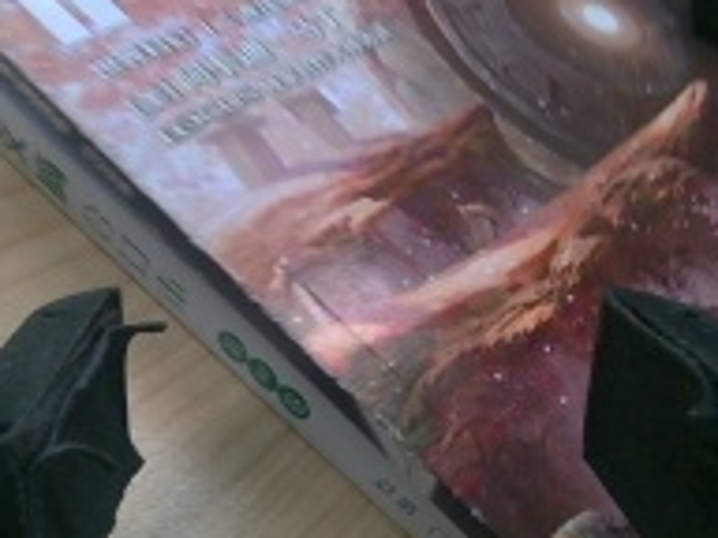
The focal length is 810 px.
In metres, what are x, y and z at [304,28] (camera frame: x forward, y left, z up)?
(0.161, 0.011, 0.047)

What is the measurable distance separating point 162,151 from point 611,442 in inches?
3.20

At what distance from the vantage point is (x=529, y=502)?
11.6cm

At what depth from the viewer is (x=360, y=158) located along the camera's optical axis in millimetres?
146

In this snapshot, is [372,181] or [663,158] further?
[663,158]

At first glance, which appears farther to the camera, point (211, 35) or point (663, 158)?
point (663, 158)

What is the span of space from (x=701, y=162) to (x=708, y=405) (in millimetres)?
110

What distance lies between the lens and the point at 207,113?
14.0cm

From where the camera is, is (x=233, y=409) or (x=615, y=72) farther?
(x=615, y=72)

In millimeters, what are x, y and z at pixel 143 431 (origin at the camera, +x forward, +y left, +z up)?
(134, 37, -28)

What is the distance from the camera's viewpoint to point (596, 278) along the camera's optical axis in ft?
0.486

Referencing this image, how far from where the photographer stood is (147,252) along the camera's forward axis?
0.463 feet

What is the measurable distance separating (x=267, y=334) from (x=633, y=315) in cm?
5.6

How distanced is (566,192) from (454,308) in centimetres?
3.9

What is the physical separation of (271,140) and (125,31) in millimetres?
34

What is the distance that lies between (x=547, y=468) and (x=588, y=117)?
0.083 m

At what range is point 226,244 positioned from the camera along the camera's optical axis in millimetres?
126

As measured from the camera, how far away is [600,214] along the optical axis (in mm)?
157

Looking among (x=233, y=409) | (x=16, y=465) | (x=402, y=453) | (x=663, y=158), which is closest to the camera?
(x=16, y=465)

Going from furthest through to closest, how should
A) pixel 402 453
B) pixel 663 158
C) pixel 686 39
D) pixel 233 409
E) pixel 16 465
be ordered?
pixel 686 39
pixel 663 158
pixel 233 409
pixel 402 453
pixel 16 465

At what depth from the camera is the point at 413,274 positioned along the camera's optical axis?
135 mm

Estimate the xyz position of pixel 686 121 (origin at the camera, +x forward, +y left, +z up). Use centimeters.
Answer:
(18.1, -6.9, 3.1)

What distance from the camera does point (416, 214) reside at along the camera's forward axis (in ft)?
0.468
